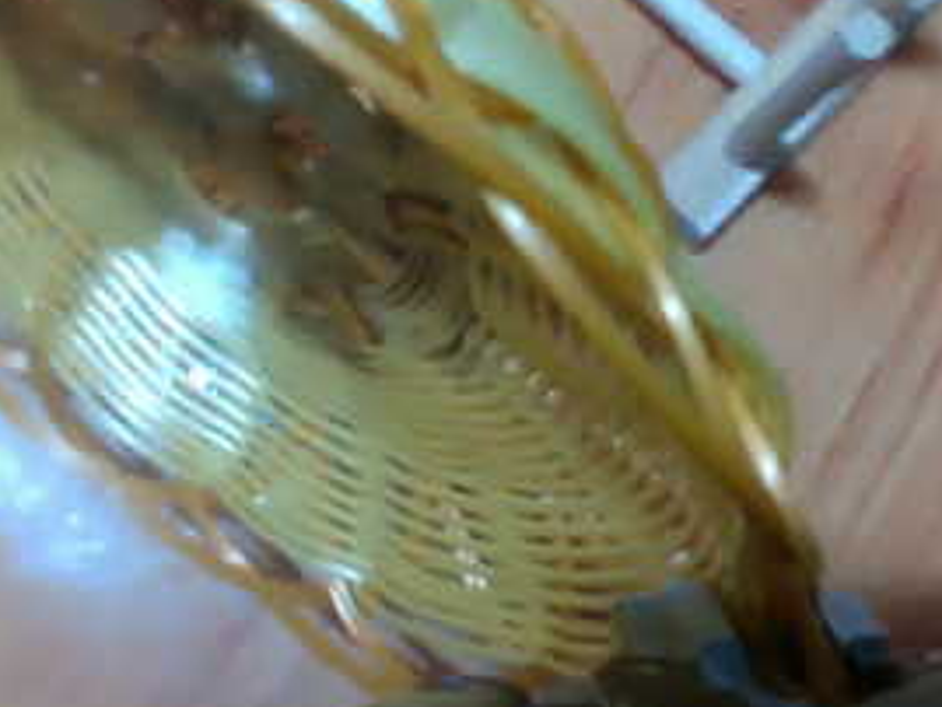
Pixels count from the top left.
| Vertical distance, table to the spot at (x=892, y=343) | 0 mm. |
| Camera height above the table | 375 mm. |
